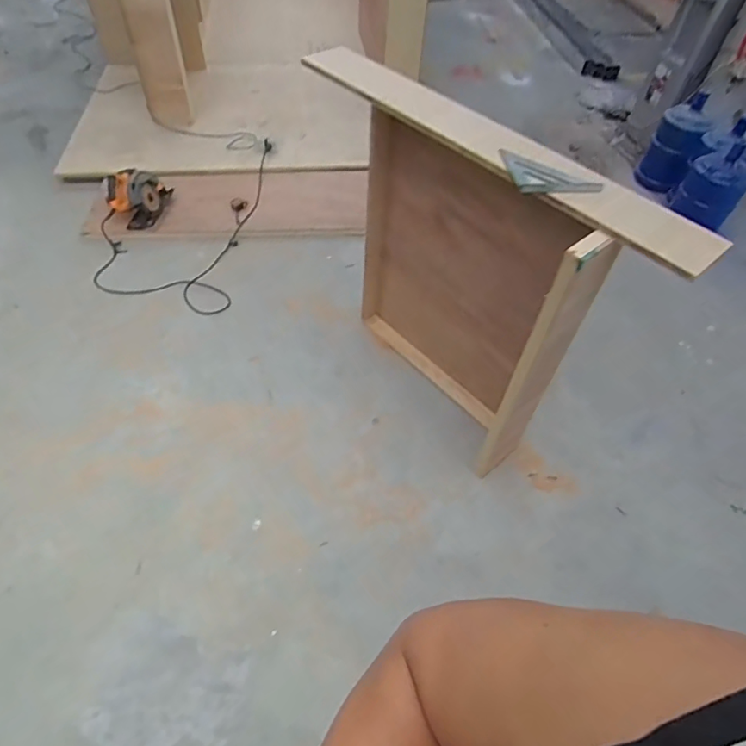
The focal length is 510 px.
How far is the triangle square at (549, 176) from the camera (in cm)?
107.3
